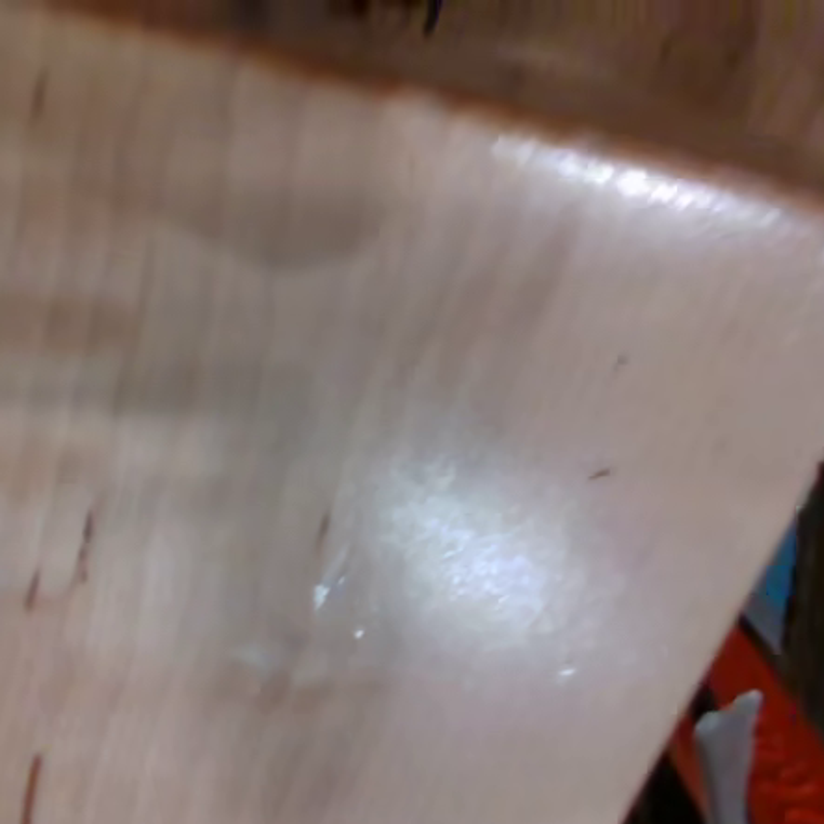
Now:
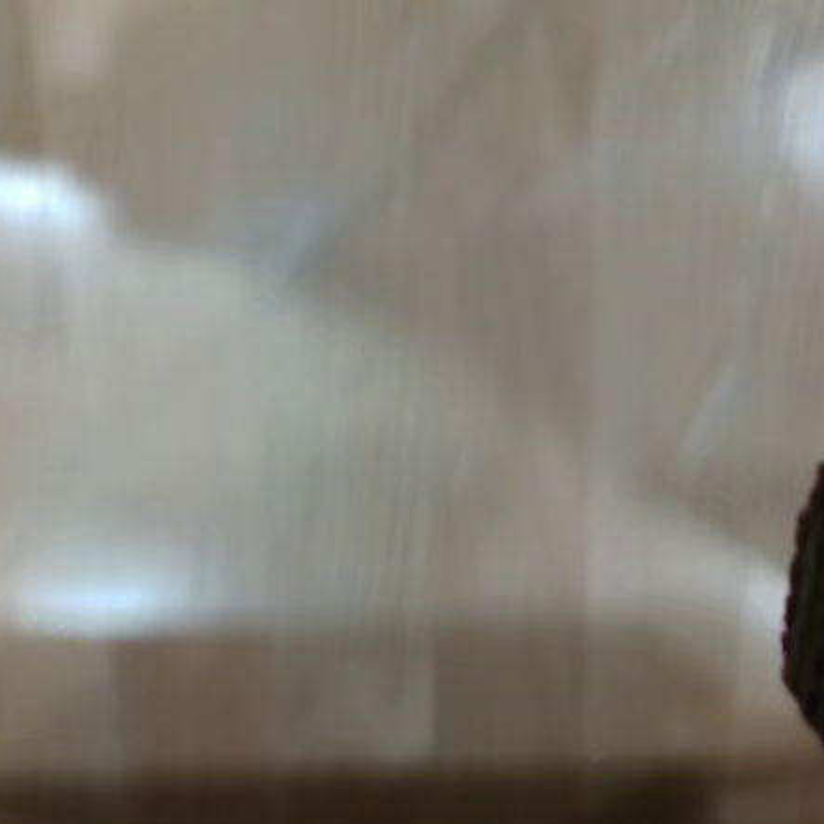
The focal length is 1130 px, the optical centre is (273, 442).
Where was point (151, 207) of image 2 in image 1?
out of view
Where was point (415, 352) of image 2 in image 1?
out of view
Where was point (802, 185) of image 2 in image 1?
out of view
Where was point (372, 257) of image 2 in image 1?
out of view
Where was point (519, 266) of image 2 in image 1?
out of view
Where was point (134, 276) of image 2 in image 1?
out of view
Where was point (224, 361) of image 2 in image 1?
out of view
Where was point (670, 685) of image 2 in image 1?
out of view
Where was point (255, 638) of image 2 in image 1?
out of view
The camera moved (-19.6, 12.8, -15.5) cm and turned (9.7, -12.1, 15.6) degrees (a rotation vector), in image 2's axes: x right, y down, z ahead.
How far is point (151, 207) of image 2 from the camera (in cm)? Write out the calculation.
Match in image 1: out of view, so can't triangulate
Estimated depth ≈ 28.5 cm
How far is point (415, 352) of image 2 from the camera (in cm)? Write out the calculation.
Match in image 1: out of view, so can't triangulate
Estimated depth ≈ 30.0 cm
